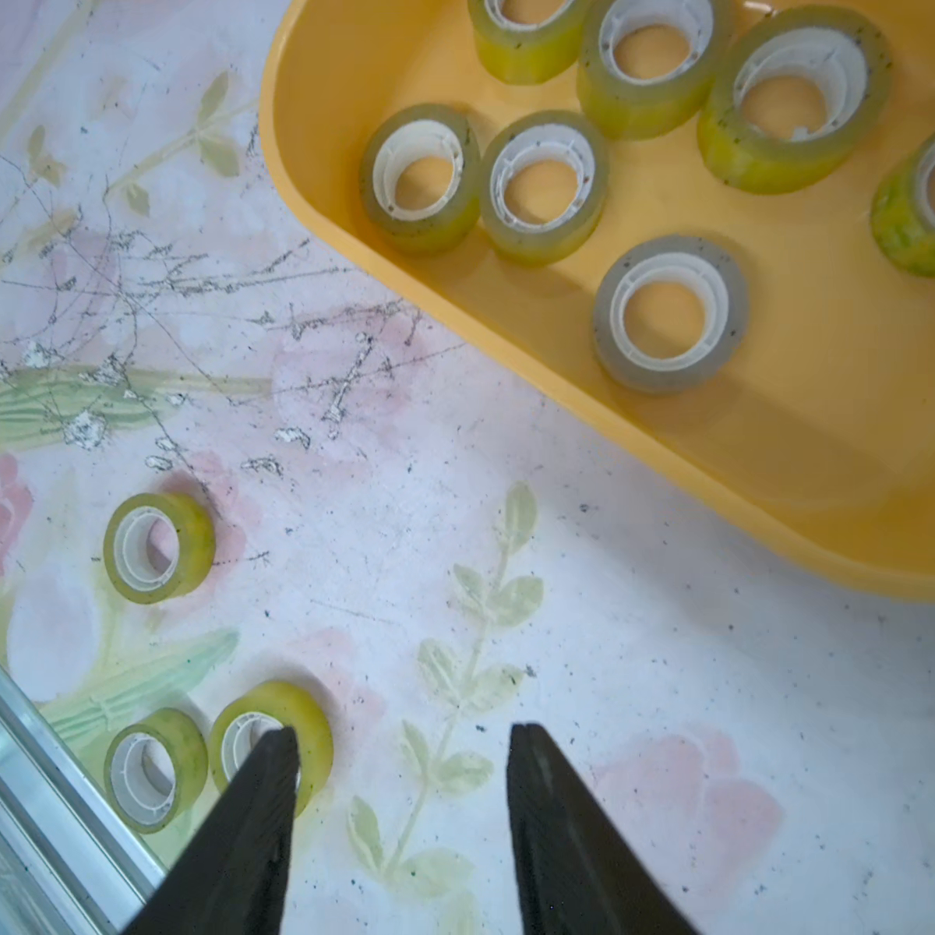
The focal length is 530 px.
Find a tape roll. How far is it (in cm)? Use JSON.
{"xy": [817, 44], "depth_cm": 16.7}
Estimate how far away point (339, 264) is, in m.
0.231
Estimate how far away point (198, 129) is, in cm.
25.7
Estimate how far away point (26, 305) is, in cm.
28.5
